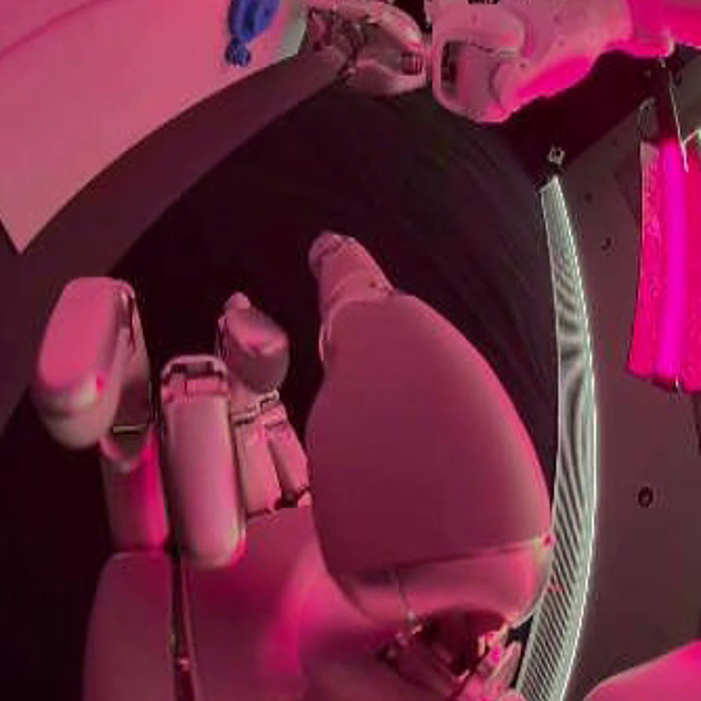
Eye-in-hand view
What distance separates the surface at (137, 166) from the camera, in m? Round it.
~0.19 metres
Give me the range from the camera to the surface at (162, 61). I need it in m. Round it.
~0.14 metres
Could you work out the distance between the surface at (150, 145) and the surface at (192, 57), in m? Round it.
~0.08 metres
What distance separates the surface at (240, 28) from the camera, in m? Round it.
~0.18 metres
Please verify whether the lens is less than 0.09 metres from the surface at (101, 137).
nope
